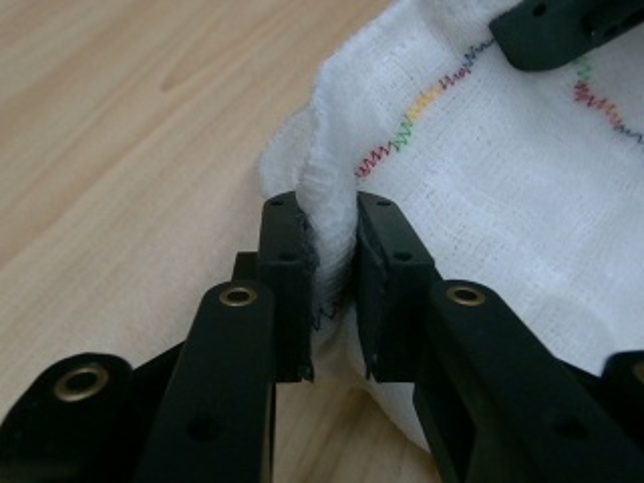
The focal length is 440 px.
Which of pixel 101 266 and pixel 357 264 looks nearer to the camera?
pixel 357 264

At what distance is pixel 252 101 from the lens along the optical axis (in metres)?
0.15

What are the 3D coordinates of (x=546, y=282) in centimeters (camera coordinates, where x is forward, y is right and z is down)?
(10.7, 5.4, 1.0)

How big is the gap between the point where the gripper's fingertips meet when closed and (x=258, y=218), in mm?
32

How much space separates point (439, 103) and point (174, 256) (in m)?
0.08

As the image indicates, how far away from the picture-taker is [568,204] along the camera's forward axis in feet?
0.39

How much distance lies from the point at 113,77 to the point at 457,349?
14.9 cm

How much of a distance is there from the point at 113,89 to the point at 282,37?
0.07 metres

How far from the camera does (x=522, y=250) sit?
0.358 feet

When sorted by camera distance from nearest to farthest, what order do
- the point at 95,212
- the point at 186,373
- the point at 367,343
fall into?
the point at 186,373
the point at 367,343
the point at 95,212

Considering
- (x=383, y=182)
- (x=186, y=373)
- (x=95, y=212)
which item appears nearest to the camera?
(x=186, y=373)

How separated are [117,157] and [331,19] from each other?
0.317ft

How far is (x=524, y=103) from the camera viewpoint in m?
0.12

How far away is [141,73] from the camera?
0.15 m

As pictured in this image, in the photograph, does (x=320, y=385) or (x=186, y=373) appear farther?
(x=320, y=385)

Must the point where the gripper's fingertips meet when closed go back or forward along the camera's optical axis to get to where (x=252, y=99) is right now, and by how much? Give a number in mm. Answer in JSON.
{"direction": "forward", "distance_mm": 37}

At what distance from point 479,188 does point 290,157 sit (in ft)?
0.16

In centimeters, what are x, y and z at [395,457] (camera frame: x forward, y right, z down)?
(10.6, 1.8, 5.2)

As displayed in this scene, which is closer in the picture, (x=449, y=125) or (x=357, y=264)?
(x=357, y=264)

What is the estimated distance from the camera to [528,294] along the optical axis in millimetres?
105

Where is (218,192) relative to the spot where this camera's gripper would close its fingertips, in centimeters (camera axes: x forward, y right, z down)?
(2.1, -3.6, -2.2)

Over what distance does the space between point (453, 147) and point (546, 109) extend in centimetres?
3.3

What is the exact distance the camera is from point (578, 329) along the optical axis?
104 mm

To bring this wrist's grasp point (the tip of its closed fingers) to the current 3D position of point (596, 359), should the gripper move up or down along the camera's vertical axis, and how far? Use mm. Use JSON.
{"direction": "down", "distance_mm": 20}

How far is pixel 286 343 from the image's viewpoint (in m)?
0.08

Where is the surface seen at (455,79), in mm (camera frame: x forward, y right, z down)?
(117, 35, -43)

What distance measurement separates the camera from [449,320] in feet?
0.22
